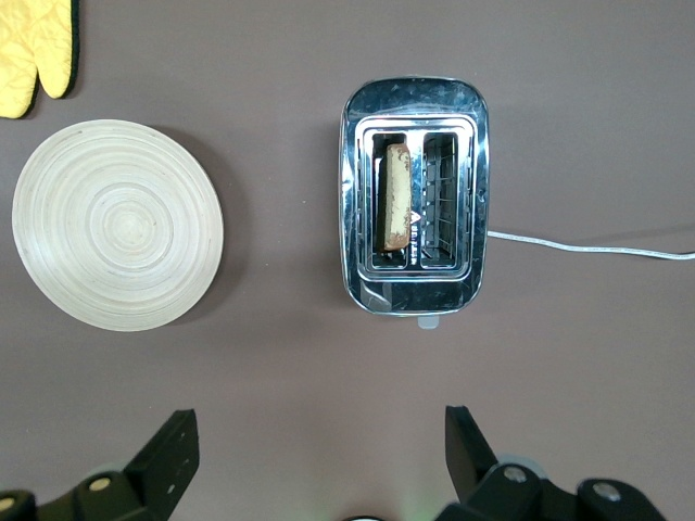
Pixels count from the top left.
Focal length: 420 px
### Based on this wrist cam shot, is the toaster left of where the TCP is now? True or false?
false

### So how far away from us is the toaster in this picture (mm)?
434 millimeters

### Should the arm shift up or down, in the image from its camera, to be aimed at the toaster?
up

